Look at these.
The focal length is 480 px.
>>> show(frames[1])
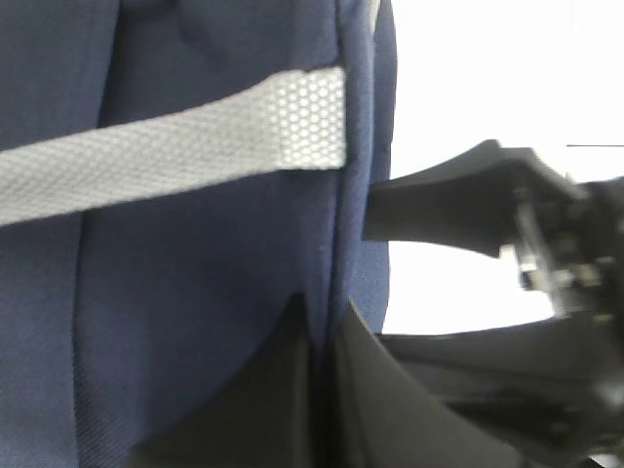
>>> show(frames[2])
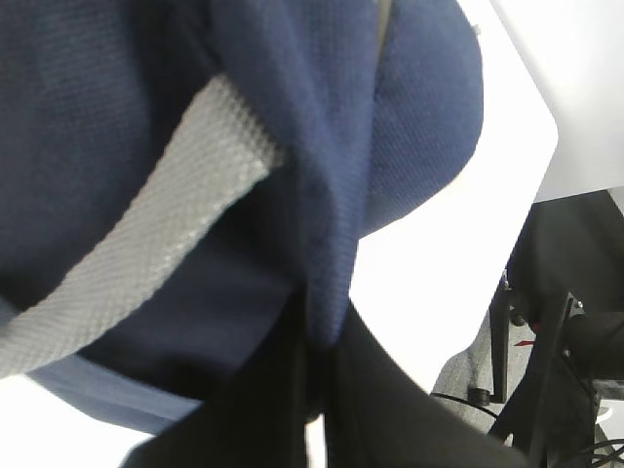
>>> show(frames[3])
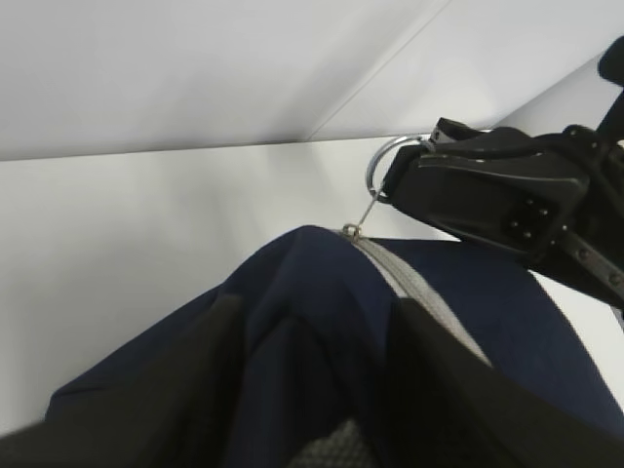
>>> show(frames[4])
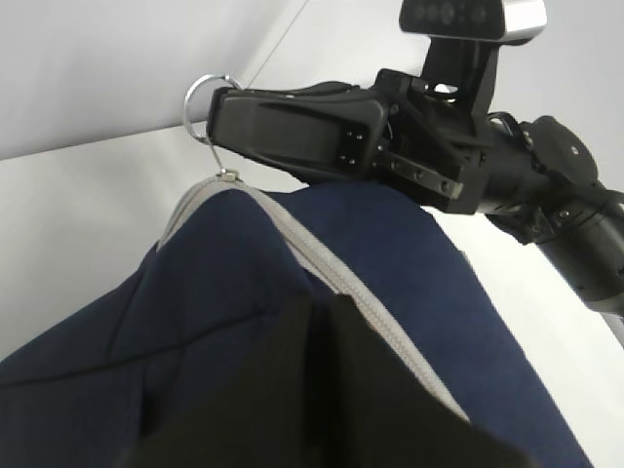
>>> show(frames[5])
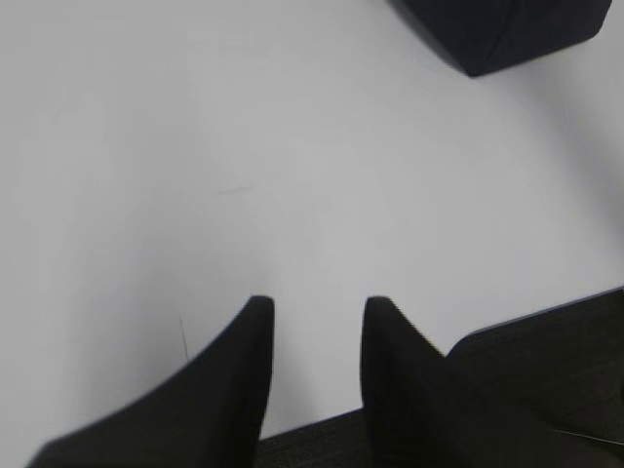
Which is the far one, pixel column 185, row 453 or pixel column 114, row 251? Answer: pixel column 114, row 251
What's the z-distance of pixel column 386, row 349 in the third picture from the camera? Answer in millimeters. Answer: 114
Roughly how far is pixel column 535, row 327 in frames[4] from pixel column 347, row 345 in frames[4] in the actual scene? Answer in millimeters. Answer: 557
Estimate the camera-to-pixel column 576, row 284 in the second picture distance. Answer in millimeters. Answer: 1223
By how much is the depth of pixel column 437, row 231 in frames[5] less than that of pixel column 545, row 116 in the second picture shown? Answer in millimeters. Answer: 302
